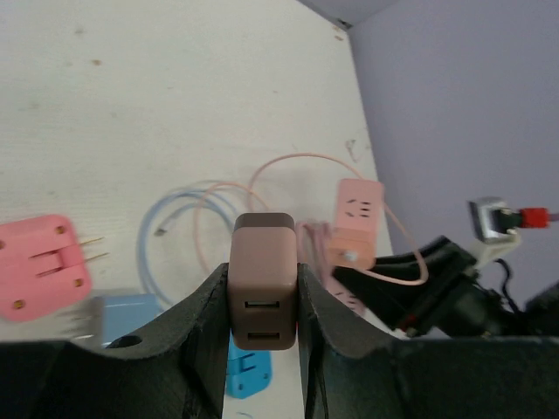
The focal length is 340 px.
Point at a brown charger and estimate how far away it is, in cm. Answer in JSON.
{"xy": [262, 279], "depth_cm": 12.0}
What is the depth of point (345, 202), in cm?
34.3
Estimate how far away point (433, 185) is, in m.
0.690
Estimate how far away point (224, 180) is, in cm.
38.4
